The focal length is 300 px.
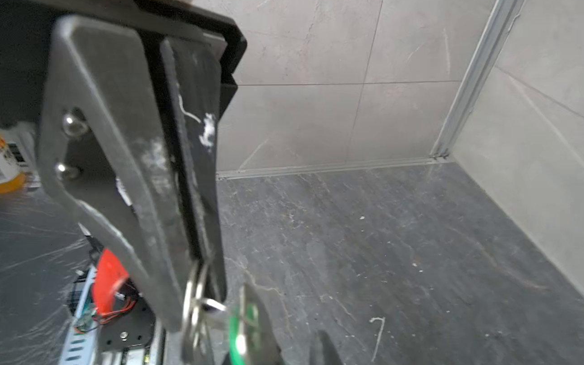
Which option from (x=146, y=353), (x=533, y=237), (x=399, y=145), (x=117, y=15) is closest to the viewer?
(x=117, y=15)

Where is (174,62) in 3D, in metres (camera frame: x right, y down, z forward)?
(-0.039, -0.037, 0.097)

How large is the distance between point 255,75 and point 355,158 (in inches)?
14.39

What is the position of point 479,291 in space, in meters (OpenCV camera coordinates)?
(0.326, 0.177, 0.550)

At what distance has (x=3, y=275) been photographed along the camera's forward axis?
48.4cm

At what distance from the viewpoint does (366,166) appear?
31.09 inches

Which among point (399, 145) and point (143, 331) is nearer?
point (143, 331)

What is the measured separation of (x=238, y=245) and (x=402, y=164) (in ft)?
1.575

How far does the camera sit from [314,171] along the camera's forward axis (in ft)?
2.480

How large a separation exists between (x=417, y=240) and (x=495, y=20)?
0.502 meters

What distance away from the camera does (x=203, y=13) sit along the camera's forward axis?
0.121 m

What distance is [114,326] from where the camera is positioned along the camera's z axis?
440 millimetres

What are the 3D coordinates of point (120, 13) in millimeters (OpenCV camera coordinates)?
(-54, -50, 92)

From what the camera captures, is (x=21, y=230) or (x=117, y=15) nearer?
(x=117, y=15)

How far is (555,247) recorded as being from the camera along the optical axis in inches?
24.53

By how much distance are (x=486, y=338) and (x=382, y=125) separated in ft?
1.625

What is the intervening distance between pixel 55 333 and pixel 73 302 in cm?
4.4

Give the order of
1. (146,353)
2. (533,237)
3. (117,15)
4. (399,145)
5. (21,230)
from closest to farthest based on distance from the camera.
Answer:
1. (117,15)
2. (146,353)
3. (21,230)
4. (533,237)
5. (399,145)

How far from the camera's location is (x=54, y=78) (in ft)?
0.275

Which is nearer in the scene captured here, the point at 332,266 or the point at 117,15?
the point at 117,15

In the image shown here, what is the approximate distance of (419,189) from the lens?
0.738 metres

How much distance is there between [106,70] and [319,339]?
0.299ft

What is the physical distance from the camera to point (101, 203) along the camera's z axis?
0.103 metres
